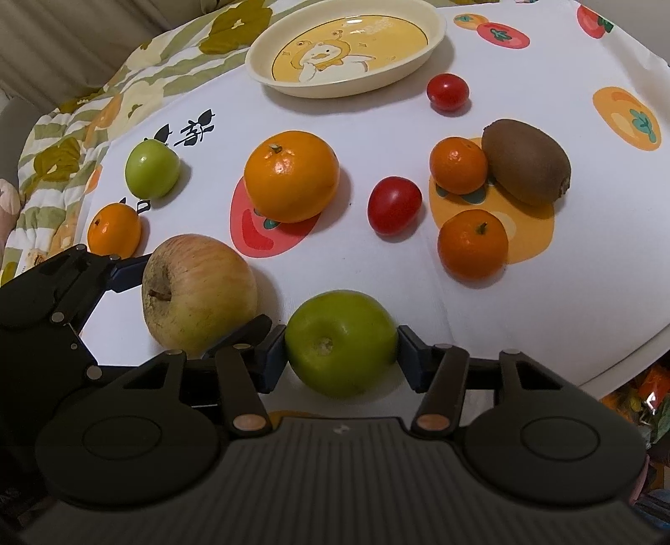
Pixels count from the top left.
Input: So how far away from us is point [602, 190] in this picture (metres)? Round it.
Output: It's roughly 0.16 m from the lens.
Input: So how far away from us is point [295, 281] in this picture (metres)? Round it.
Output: It's roughly 0.19 m from the lens.
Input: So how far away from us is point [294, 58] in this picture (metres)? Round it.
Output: It's roughly 0.28 m from the lens.
